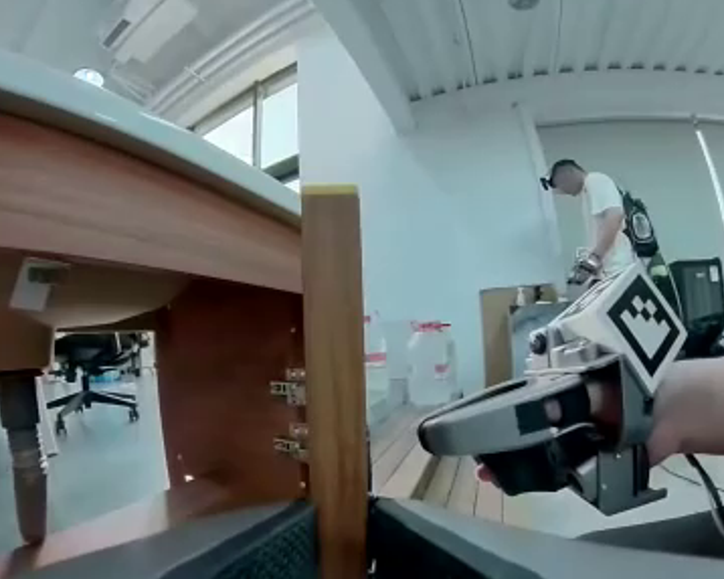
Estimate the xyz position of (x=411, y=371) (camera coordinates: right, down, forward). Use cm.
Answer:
(33.4, 53.7, 196.9)

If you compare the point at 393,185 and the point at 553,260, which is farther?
the point at 393,185

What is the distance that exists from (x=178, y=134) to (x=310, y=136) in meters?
3.84

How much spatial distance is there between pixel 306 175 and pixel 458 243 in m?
1.91

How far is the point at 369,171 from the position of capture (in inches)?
125.64

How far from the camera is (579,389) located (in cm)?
17.0

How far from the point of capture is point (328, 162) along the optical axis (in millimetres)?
3411

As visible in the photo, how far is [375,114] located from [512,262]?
213.3 cm

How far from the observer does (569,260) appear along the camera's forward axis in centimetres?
239.1

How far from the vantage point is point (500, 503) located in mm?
771

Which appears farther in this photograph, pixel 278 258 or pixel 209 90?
pixel 209 90

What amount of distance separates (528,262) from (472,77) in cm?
180.5

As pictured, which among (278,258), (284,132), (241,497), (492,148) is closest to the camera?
(278,258)

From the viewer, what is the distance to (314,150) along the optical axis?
11.537ft

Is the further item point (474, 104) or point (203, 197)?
point (474, 104)

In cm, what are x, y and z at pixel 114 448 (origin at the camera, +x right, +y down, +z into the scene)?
(-95.8, 57.5, 86.2)

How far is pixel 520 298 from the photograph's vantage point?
7.733 ft

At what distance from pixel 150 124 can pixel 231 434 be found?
39.7 centimetres

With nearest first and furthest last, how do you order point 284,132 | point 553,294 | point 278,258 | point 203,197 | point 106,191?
1. point 106,191
2. point 203,197
3. point 278,258
4. point 553,294
5. point 284,132

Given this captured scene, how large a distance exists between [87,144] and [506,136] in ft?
10.69

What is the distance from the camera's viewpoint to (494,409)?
0.17 m

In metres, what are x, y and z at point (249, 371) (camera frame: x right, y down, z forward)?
(-0.153, 0.108, 0.388)

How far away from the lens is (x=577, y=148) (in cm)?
257.0
